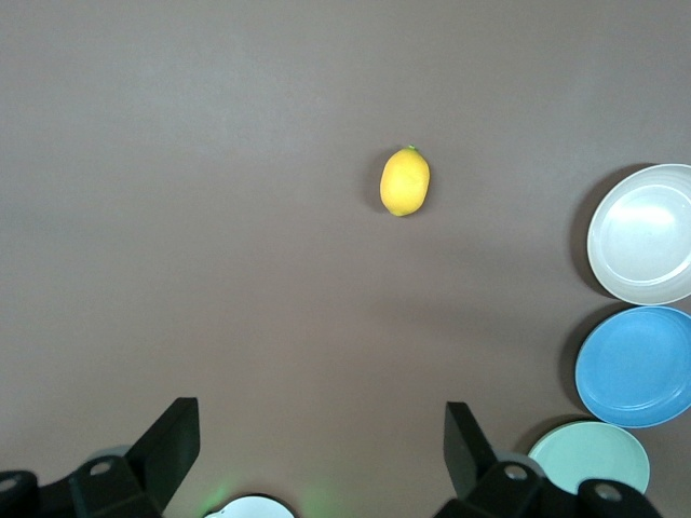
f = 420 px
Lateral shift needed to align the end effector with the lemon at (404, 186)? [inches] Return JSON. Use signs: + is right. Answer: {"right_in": 3.2}
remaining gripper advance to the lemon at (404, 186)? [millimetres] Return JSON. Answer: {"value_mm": 384}
